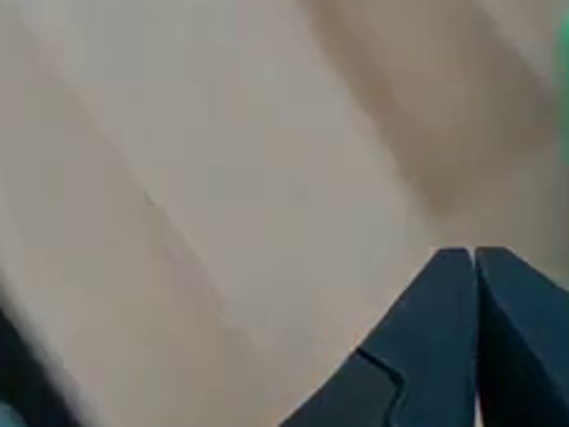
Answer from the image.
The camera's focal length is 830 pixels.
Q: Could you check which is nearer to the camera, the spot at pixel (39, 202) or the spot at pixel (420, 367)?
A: The spot at pixel (420, 367) is closer.
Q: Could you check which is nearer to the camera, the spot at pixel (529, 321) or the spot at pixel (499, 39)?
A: The spot at pixel (529, 321) is closer.
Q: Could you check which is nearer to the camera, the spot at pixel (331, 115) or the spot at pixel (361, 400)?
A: The spot at pixel (361, 400) is closer.
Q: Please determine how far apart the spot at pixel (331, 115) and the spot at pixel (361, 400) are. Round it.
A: roughly 9 cm
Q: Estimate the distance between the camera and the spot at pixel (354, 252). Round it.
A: Roughly 16 cm.
